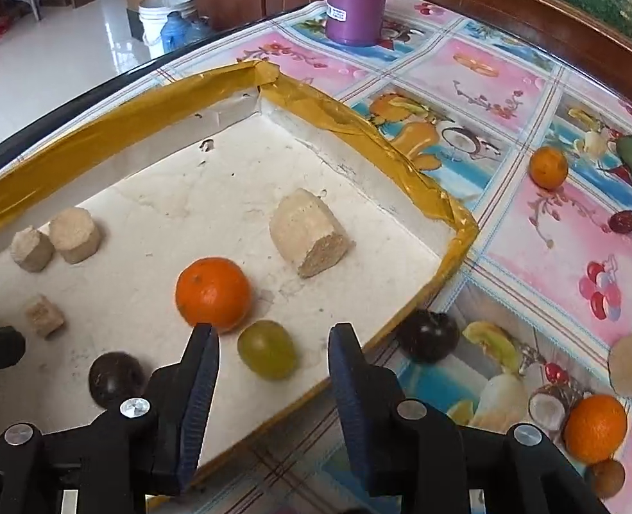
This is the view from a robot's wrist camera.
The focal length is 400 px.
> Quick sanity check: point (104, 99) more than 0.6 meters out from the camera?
No
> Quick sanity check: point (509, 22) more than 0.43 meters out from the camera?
Yes
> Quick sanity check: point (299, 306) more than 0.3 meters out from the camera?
No
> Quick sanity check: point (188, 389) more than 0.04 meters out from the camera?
Yes
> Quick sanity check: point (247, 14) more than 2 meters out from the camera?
No
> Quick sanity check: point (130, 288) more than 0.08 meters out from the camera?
Yes
